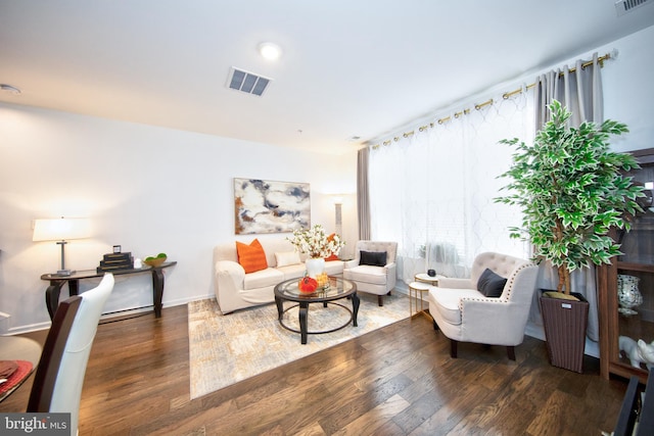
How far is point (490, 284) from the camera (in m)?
2.18
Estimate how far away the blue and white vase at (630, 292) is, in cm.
172.0
